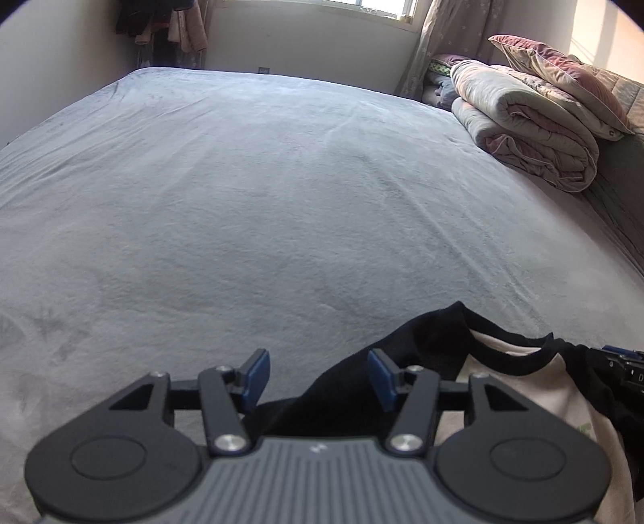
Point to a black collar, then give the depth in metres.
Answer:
(514,364), 0.236 metres

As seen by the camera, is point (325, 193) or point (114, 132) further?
point (114, 132)

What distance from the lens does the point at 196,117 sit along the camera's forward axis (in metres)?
0.571

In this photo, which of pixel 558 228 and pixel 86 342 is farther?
pixel 558 228

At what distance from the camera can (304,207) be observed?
36.8 centimetres

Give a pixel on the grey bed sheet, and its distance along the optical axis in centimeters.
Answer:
[281,200], 37.1 centimeters

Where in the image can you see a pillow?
[562, 77]

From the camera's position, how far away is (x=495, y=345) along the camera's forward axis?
0.248 meters

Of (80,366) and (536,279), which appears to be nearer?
(80,366)

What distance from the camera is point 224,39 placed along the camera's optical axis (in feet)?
5.338

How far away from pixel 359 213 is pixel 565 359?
0.311m

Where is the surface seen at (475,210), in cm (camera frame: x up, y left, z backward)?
(12.9, -27.4, -46.0)

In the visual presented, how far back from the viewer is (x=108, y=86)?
82.0 cm

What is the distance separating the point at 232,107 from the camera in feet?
2.117

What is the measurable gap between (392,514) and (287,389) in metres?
0.175

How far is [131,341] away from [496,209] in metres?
0.590

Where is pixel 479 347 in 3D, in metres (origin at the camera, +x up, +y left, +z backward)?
(-0.056, -0.146, -0.240)

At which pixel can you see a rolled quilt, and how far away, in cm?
[527, 121], 65.8 cm

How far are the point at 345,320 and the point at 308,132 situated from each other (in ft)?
1.532

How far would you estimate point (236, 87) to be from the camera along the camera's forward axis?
2.721 feet

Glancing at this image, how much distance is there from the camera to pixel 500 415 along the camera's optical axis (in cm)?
6.3
